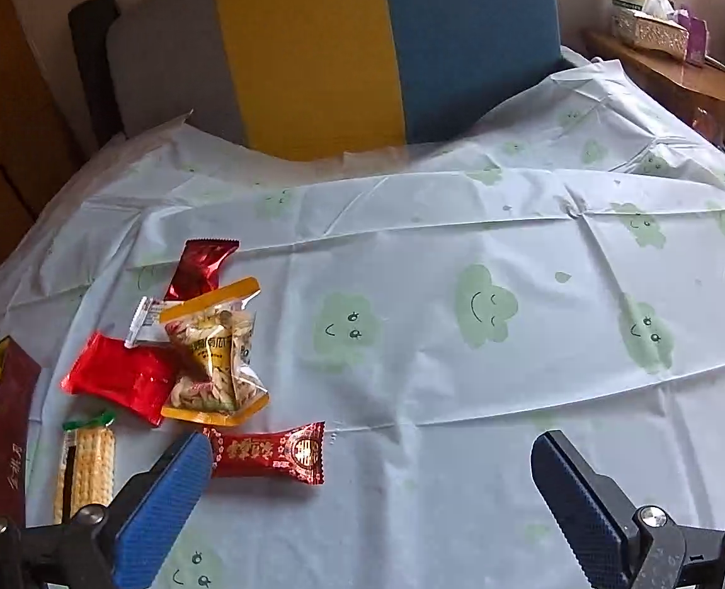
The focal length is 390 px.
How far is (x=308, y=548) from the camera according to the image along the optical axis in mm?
174

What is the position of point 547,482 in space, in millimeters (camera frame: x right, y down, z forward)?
(52, 52, 90)

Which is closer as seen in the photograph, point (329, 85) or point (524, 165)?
point (524, 165)

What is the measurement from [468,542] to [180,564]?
0.17 metres

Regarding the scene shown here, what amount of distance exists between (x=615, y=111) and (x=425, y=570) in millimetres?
680

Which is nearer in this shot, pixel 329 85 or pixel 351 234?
pixel 351 234

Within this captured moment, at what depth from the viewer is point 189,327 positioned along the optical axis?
0.810 feet

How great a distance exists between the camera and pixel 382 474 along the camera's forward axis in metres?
0.20

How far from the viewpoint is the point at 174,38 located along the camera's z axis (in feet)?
2.34

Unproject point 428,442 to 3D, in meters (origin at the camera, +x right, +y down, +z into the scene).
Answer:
(0.037, 0.083, 0.205)

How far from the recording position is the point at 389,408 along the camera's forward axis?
0.733 feet

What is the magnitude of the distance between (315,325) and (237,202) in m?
0.21

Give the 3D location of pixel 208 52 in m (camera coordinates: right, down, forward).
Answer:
(-0.363, -0.577, 0.735)

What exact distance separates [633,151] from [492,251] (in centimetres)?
35.9

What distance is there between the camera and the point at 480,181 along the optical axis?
35.5 cm

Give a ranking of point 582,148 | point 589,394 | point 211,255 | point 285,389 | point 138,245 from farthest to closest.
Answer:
1. point 582,148
2. point 138,245
3. point 211,255
4. point 285,389
5. point 589,394

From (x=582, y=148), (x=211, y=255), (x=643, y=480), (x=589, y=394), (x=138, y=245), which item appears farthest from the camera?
(x=582, y=148)

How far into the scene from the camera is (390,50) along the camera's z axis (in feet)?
2.32

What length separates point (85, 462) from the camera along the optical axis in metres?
0.20

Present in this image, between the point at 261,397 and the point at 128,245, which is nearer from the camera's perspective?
the point at 261,397

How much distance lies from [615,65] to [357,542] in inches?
34.35

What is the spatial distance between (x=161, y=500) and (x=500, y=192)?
350mm

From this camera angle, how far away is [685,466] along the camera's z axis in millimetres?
154
